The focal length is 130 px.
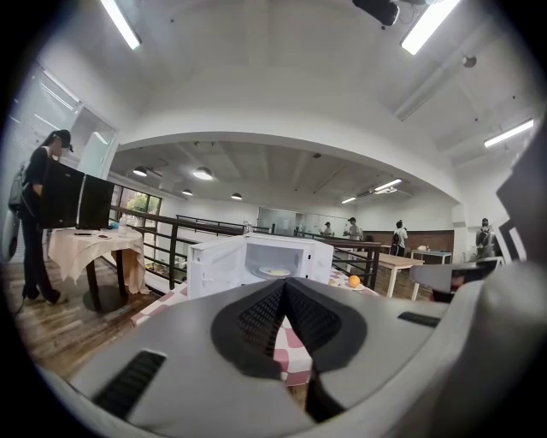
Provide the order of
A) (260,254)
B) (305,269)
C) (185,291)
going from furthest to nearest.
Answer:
(260,254), (305,269), (185,291)

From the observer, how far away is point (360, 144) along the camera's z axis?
142.7 cm

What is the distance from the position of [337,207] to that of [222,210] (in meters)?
4.757

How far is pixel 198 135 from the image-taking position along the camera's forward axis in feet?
4.669

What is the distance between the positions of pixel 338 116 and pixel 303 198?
377.6 cm

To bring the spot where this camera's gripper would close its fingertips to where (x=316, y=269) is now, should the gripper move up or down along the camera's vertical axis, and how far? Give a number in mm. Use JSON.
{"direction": "down", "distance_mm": 190}

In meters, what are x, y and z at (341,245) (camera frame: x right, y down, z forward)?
(0.665, 0.309, 1.279)

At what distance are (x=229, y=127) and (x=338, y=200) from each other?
16.552ft

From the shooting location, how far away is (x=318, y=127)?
1427 mm

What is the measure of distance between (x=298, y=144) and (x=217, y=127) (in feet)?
3.498

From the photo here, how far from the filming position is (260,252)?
2.486ft

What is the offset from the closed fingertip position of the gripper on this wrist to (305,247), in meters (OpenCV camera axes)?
(0.118, 0.092, 0.484)

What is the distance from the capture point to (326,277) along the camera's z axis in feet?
1.824

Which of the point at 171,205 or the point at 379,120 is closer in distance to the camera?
the point at 379,120

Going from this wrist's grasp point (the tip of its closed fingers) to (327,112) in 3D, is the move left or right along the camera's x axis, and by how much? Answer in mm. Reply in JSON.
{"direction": "right", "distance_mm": 684}

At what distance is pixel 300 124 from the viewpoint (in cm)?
141.9

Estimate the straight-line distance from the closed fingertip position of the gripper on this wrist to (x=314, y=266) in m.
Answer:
0.505

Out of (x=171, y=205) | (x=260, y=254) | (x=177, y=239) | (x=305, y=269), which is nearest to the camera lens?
(x=305, y=269)

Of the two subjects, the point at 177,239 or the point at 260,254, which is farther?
the point at 177,239

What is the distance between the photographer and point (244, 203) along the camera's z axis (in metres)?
5.021

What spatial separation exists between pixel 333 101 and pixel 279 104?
2.896ft

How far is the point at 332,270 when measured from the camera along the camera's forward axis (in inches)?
39.49

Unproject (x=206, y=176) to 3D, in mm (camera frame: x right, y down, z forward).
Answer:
(-1889, -1053, 3030)

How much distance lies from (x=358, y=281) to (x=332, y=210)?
497.1 cm

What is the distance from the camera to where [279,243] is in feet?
1.929

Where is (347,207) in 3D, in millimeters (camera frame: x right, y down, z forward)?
(3005, -418, 5275)
